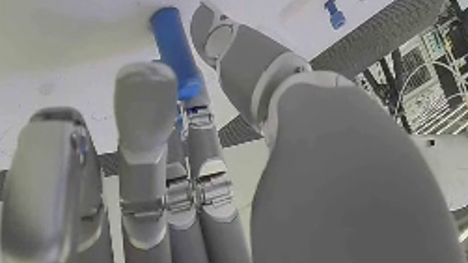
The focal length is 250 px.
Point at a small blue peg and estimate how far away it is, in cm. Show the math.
Pixel: (176, 51)
Edge pixels: (161, 8), (192, 100)
Size in the image = sqrt((192 - 161)**2 + (100 - 8)**2) = 97 px
Actual size ~ 4.6 cm
Distance = focal length * actual size / size in the image = 250 * 4.6 / 97 = 11.9 cm
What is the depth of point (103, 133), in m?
0.223
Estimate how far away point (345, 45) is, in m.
0.373
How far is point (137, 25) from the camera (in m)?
0.131
